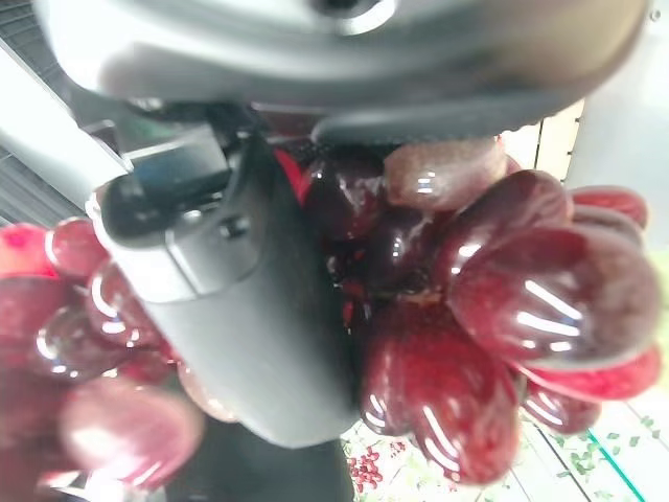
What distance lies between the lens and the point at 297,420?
0.075 meters

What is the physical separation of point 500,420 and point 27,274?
0.410 ft

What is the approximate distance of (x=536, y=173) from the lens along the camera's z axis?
2.74 inches

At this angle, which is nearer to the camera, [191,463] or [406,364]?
[406,364]

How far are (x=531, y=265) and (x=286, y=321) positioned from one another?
0.047 m

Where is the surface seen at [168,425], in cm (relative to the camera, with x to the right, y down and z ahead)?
(-5.0, 5.0, 9.5)

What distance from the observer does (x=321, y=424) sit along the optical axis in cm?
7.8

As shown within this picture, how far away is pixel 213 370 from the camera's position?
63 millimetres

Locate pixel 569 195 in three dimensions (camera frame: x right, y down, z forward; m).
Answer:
(0.052, -0.014, 0.070)

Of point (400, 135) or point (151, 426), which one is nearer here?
point (400, 135)

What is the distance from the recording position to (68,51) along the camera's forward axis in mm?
41

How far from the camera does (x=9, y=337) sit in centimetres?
7.8

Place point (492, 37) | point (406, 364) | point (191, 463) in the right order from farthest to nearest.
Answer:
point (191, 463), point (406, 364), point (492, 37)

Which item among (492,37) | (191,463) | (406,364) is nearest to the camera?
(492,37)

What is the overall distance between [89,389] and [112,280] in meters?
0.034

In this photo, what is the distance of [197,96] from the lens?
0.160 ft

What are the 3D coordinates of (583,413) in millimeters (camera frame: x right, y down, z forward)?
(69, 43, 87)

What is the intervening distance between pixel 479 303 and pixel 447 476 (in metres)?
0.041

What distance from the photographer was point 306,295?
0.217 ft

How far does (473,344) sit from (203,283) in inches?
2.34

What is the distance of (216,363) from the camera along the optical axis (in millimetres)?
62

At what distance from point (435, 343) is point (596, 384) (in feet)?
0.124

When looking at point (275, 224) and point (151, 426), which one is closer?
point (275, 224)
